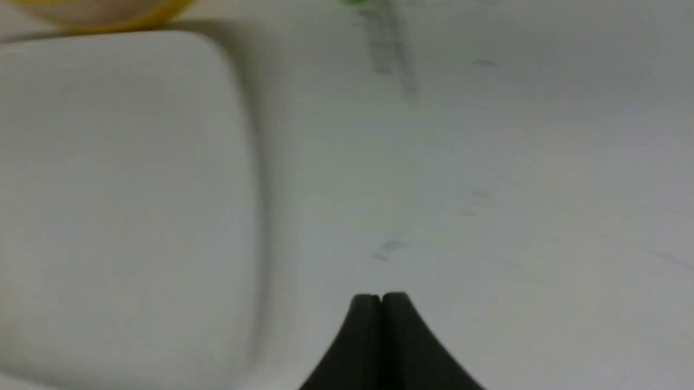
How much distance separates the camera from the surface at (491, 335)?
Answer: 0.261m.
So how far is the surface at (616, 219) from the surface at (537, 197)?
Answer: 0.039m.
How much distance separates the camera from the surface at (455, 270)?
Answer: 0.270m.
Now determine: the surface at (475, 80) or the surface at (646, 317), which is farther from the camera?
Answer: The surface at (475, 80).
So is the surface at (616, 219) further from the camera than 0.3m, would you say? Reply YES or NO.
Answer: NO.
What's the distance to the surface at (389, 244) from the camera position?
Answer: 0.283m.
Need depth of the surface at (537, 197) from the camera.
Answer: 0.261m.
